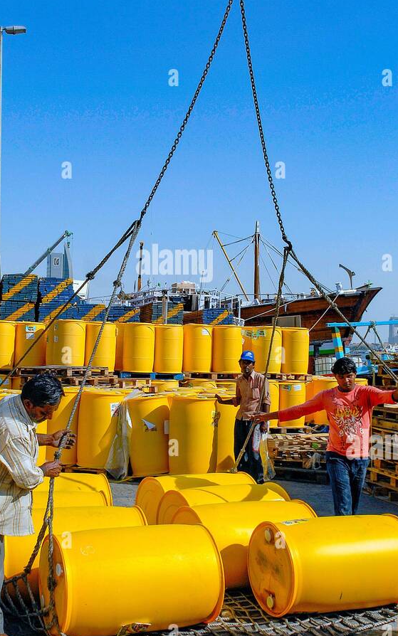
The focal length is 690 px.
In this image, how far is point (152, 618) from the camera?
4749mm

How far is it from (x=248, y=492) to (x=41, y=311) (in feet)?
35.6

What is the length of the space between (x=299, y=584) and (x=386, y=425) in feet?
17.1

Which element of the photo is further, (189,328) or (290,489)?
(189,328)

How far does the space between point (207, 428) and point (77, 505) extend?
3.55 m

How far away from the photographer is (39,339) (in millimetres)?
11265

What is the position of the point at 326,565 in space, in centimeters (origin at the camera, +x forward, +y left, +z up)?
(502, -91, -178)

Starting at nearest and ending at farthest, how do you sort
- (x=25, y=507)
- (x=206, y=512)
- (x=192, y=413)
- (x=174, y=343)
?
(x=25, y=507) < (x=206, y=512) < (x=192, y=413) < (x=174, y=343)

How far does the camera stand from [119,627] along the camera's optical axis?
469 centimetres

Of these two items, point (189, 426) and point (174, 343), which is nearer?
point (189, 426)

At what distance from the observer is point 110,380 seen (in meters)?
11.7

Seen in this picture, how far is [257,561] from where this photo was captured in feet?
17.6

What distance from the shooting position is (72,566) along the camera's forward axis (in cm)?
454

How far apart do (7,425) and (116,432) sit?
5527 millimetres

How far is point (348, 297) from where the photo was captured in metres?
29.0

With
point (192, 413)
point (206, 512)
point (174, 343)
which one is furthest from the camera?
point (174, 343)

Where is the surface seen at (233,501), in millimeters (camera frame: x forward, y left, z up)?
(6166, -300, -1625)

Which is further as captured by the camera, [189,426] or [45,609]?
[189,426]

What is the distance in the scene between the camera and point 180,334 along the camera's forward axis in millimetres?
12441

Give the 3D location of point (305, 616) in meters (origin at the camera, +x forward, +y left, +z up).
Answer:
(5.28, -0.80, -2.25)

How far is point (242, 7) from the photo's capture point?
6.23m

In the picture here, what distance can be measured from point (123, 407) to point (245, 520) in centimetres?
437

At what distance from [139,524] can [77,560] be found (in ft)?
3.61
